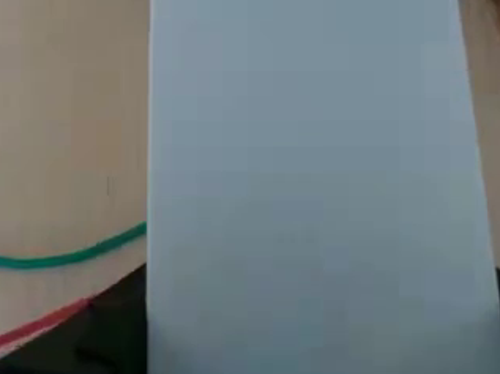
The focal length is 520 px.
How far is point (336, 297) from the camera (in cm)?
7.0
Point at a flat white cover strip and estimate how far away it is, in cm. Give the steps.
Location: (313, 177)
Edge pixels: (149, 176), (481, 176)
Size in pixels = 481 - 149 = 332 px
Actual size ≈ 4.8 cm
Distance = focal length * actual size / size in pixels = 520 * 4.8 / 332 = 7.5 cm
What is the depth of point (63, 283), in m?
0.122
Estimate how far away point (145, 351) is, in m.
0.067
